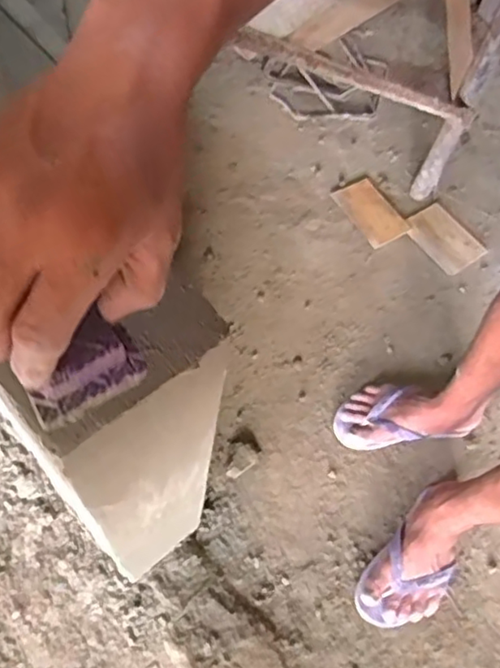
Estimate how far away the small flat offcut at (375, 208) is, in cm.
131.3
